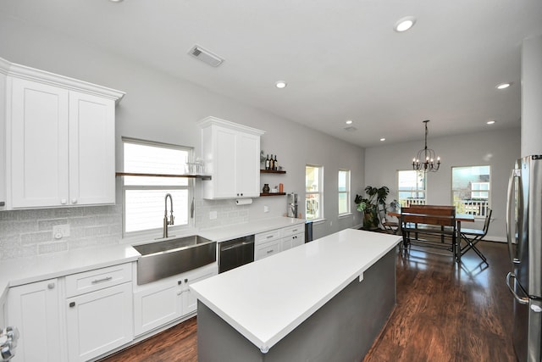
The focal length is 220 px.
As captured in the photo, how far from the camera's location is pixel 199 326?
137 centimetres

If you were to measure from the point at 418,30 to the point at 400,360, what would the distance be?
2890mm

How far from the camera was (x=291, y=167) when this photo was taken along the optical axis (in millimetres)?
4605

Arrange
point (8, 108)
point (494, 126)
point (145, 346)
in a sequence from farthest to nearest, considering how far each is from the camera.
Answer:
point (494, 126)
point (145, 346)
point (8, 108)

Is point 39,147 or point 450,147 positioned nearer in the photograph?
point 39,147

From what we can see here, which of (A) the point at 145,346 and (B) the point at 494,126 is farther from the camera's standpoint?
(B) the point at 494,126

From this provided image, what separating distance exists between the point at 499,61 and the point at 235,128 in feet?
10.4

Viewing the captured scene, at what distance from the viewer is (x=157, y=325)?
2078mm

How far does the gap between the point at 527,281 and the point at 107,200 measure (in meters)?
3.42

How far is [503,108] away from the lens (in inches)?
154

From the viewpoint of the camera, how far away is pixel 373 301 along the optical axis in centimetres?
205

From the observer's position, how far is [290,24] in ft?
6.18

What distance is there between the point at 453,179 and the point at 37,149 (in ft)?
27.6

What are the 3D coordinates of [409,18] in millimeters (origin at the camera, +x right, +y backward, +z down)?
(1139, -1779, -1338)

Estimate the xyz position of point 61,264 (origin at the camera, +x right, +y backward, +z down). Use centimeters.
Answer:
(-166, -171, 66)

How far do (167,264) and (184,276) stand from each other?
0.87ft

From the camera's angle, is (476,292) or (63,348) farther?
(476,292)

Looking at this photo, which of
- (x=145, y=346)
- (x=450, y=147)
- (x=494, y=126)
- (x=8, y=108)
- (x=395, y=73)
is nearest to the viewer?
(x=8, y=108)

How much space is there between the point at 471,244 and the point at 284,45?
5.10 m

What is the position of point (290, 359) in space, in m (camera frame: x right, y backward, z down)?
(0.10, -1.09, 0.90)

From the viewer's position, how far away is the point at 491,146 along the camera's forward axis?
565cm

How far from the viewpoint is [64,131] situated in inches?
70.8

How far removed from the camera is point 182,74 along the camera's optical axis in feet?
8.93
